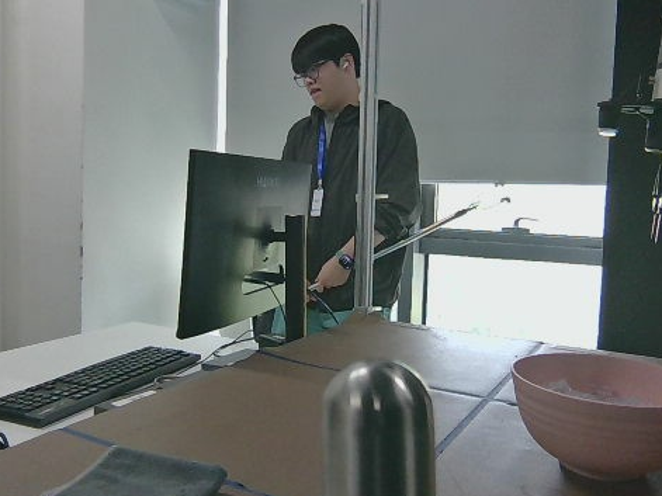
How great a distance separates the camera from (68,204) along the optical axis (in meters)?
2.298

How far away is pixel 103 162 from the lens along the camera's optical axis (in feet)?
7.727

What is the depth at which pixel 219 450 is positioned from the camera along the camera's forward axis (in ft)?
2.388

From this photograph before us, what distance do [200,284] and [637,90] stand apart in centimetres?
72.7

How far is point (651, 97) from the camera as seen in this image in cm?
79.8

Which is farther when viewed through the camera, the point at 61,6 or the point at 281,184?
the point at 61,6

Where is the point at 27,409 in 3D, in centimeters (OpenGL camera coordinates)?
(-49.4, -26.3, -107.4)

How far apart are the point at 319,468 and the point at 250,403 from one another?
0.219m

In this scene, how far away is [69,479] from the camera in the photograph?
645 millimetres

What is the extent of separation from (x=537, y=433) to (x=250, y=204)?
2.363ft

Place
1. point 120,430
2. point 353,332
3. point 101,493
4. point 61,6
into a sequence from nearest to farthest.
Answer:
point 101,493, point 120,430, point 353,332, point 61,6

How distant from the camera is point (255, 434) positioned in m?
0.772

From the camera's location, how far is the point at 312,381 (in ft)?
3.249

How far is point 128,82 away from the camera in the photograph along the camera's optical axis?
244.4 cm

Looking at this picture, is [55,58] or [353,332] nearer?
[353,332]

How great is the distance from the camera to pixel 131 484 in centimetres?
61.4

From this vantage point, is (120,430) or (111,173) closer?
(120,430)

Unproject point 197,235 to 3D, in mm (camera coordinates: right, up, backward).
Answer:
(-222, 21, -1090)

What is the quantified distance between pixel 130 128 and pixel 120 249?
458 millimetres

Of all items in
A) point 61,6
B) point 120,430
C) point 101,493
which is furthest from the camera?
point 61,6

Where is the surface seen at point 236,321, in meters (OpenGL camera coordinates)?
(-0.178, -0.138, -1.244)

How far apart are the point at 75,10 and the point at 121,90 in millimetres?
314

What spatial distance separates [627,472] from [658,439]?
50 mm
